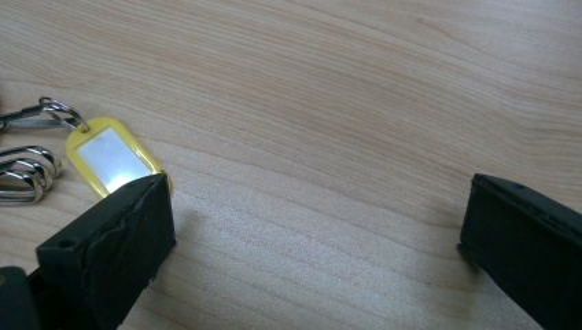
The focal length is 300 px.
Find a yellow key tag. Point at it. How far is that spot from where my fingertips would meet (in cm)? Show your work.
Where the fingertips would meet: at (314, 182), depth ~ 11.2 cm
Yellow key tag: at (110, 158), depth ~ 10.7 cm
Ahead = object depth - fingertip depth = 10.7 - 11.2 = -0.5 cm
Right of the fingertips ~ -7.4 cm
Down from the fingertips ~ -0.9 cm
Total distance = sqrt(ahead**2 + right**2 + down**2) = sqrt((-0.5)**2 + (-7.4)**2 + (-0.9)**2) = 7.5 cm
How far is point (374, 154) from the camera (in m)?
0.11
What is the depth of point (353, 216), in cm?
10.1
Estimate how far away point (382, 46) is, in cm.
13.5
